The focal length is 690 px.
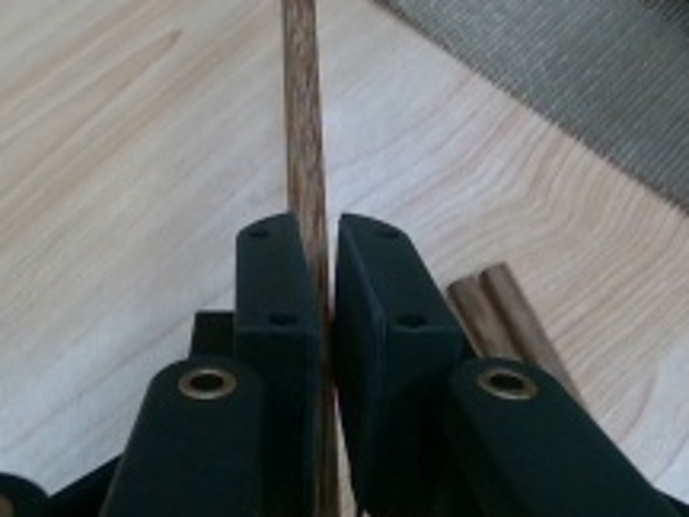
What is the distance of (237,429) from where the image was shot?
65 millimetres

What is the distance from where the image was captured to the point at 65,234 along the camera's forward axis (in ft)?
0.56

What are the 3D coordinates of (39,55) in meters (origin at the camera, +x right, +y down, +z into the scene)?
(-0.090, -0.060, 0.194)

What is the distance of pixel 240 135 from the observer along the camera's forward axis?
0.18 m

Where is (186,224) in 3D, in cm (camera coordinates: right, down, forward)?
(-4.0, -0.9, 17.3)

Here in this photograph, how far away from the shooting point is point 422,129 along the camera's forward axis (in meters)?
0.19

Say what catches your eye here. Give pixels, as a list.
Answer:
- single chopstick (304, 74)

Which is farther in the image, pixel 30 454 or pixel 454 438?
pixel 30 454

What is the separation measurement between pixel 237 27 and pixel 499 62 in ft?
0.25

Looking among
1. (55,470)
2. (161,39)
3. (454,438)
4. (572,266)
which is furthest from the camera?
(161,39)

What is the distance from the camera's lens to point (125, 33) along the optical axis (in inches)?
7.82

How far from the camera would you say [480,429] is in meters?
0.07

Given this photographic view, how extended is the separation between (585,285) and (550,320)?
1.3 centimetres

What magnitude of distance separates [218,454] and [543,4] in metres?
0.18

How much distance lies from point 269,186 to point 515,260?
0.06 meters

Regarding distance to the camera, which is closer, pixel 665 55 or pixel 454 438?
pixel 454 438

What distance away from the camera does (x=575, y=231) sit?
0.583 feet

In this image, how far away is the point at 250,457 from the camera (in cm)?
6.1
